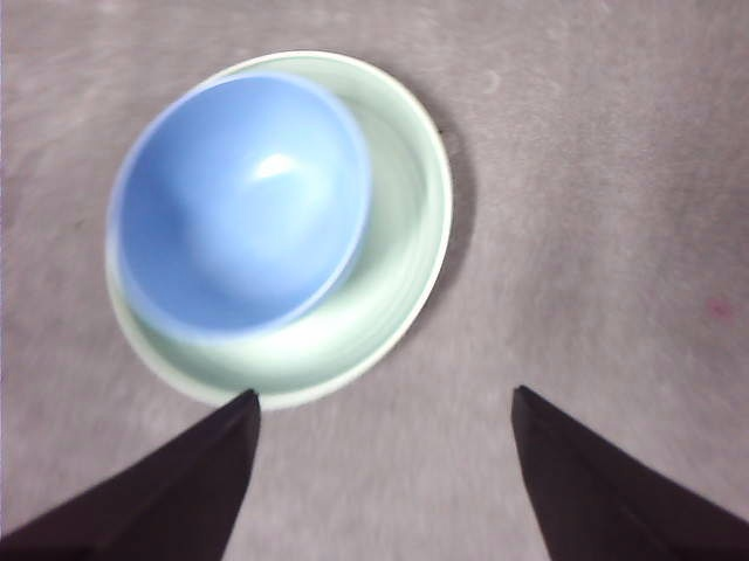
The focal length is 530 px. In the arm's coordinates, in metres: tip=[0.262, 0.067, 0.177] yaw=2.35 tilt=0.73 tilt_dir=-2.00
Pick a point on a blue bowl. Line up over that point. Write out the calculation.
Blue bowl: at (235, 205)
Where the gripper would land: (475, 426)
Error right in the picture ≈ -0.139 m
Error up in the picture ≈ 0.131 m
Picture right, in the arm's axes = (cos(yaw), sin(yaw)) = (cos(2.35), sin(2.35)) = (-0.703, 0.711)
Picture up, in the arm's axes = (-sin(yaw), cos(yaw)) = (-0.711, -0.703)
Move = error right × picture right + error up × picture up = -0.139 × (-0.703, 0.711) + 0.131 × (-0.711, -0.703) = (0.005, -0.191) m
Target = tip + move = (0.262, 0.067) + (0.005, -0.191) = (0.267, -0.124) m
Distance to move = √(0.005² + (-0.191)²) = 0.191 m
Already lined up (within 0.02 m)? 0.191 ≥ 0.02, so no
